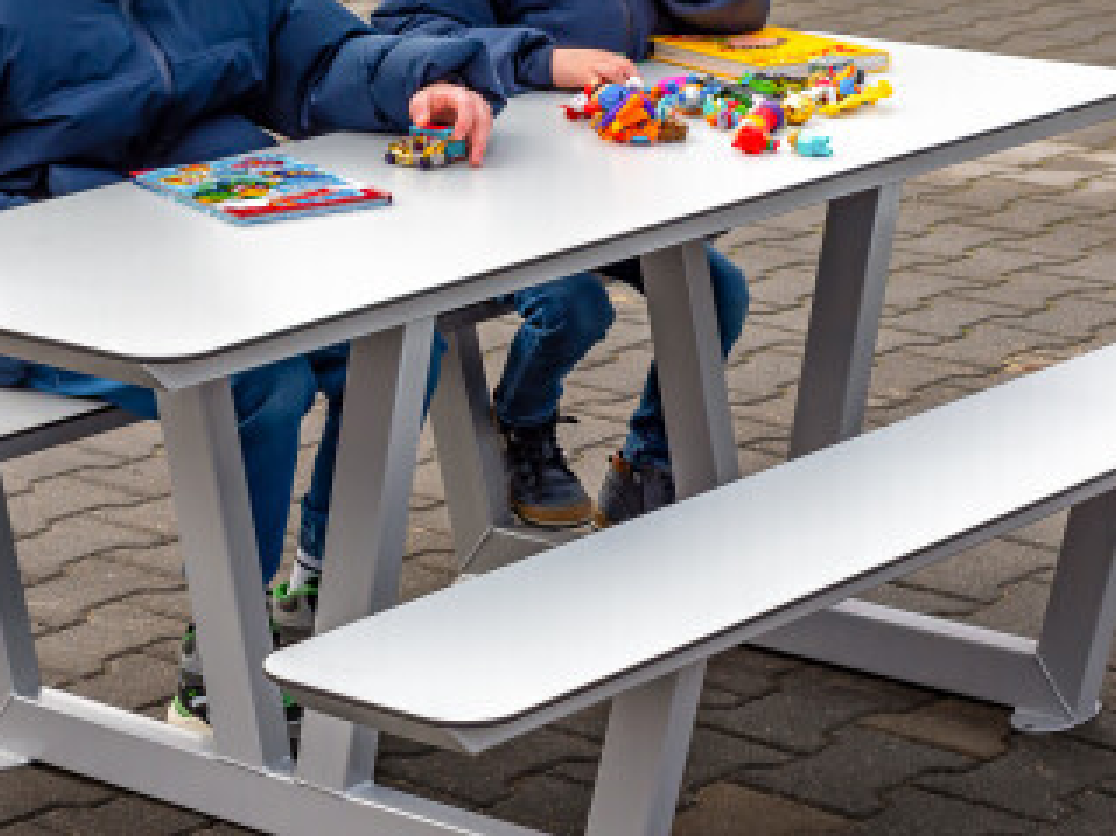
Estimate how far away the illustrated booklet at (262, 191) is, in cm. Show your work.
Opposite edges: (135, 175), (390, 201)
Real size: about 34.1 cm
Apparent size = sqrt((390 - 135)^2 + (201 - 175)^2) = 256 px
Focal length: about 3150 px
Distance = focal length * real size / apparent size = 3150 * 34.1 / 256 = 419.6 cm
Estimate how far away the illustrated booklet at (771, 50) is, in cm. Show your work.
Opposite edges: (653, 57), (885, 50)
Real size: about 36.6 cm
Apparent size = sqrt((885 - 653)^2 + (57 - 50)^2) = 232 px
Distance = focal length * real size / apparent size = 3150 * 36.6 / 232 = 496.9 cm
